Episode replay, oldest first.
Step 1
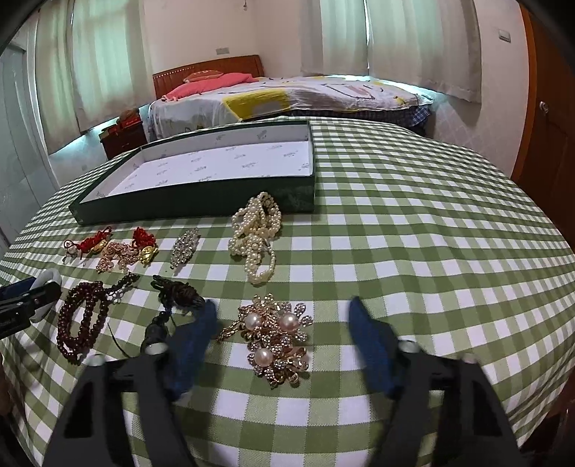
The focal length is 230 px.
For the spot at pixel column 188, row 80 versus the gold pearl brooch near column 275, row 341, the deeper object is the spot at pixel column 188, row 80.
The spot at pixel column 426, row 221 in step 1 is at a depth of 17.8 cm.
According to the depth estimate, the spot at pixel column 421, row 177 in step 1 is 24.6 cm from the camera.
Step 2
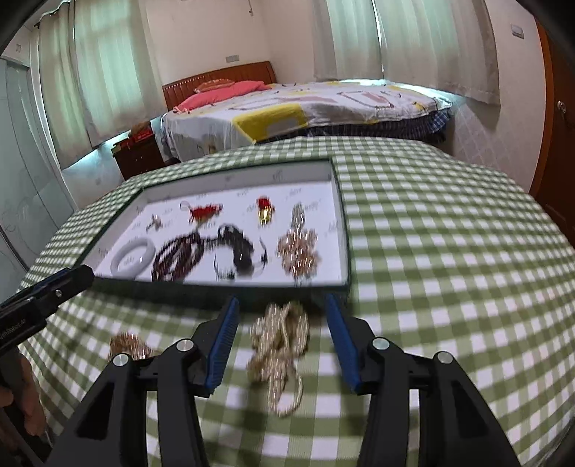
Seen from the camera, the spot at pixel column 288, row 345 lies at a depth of 13.0 cm.
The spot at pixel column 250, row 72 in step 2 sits 224.1 cm from the camera.
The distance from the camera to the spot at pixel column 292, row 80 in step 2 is 223.3 cm.
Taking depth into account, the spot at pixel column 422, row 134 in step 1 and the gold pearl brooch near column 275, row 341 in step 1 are 175.8 cm apart.
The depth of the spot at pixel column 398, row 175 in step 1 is 24.8 cm.
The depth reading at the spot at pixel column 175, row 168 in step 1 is 31.2 cm.
